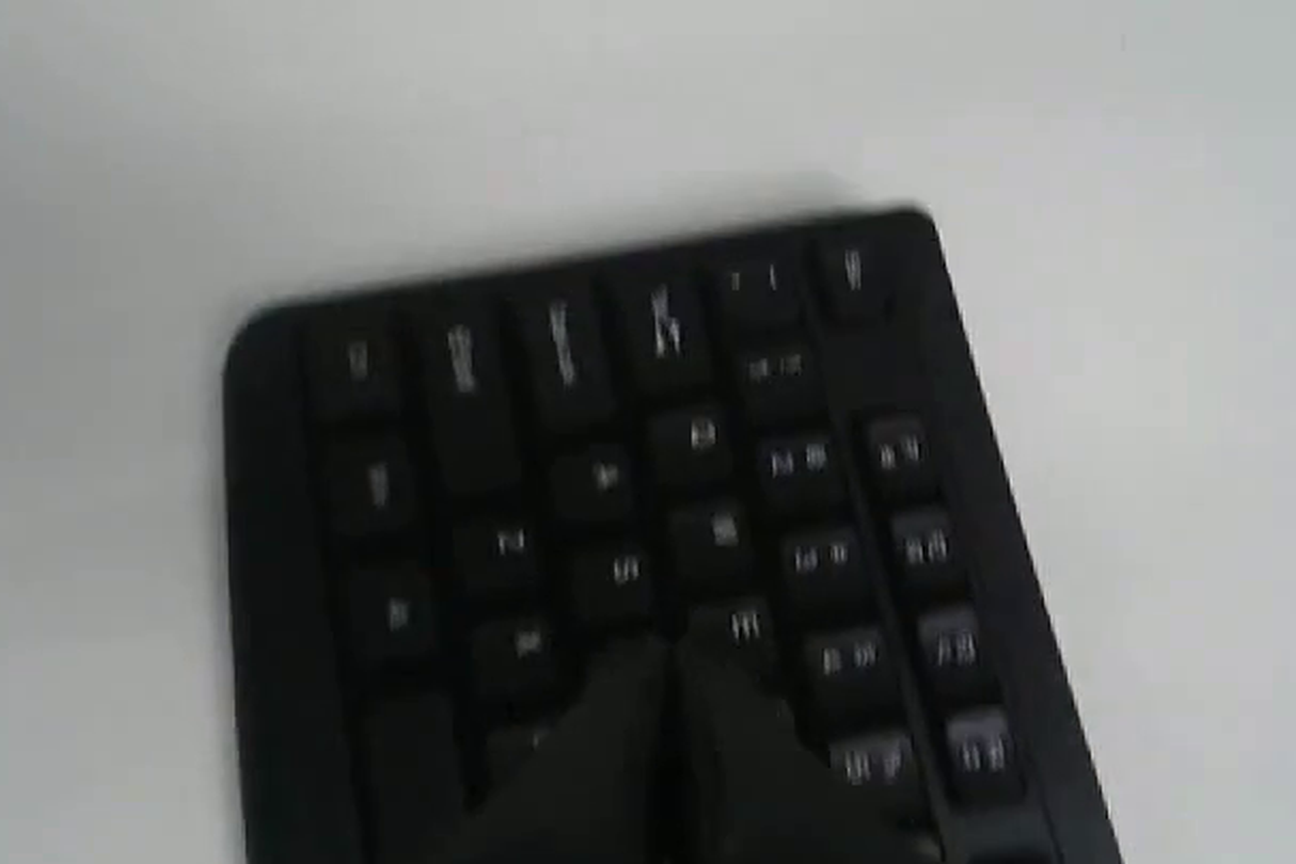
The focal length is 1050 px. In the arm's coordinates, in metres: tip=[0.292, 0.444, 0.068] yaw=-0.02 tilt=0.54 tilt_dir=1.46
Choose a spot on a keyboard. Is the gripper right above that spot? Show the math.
Keyboard: at (494, 474)
Where the gripper would land: (629, 722)
Gap right in the image ≈ -0.027 m
Gap up in the image ≈ 0.043 m
Image right, in the arm's axes = (cos(yaw), sin(yaw)) = (cos(-0.02), sin(-0.02)) = (1.000, -0.020)
Image up, in the arm's axes = (-sin(yaw), cos(yaw)) = (0.020, 1.000)
Move = gap right × image right + gap up × image up = -0.027 × (1.000, -0.020) + 0.043 × (0.020, 1.000) = (-0.026, 0.044) m
Goal = tip + move = (0.292, 0.444) + (-0.026, 0.044) = (0.266, 0.488) m
Length of the move = √((-0.026)² + 0.044²) = 0.051 m
Lined up (within 0.02 m)? 0.051 ≥ 0.02, so no
